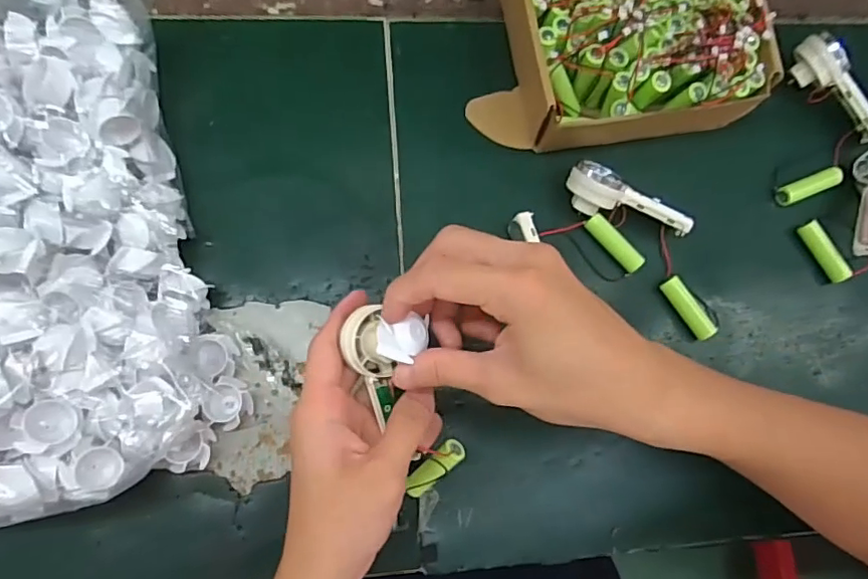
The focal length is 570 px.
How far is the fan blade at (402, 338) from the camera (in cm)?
29.4
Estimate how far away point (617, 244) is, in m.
0.413
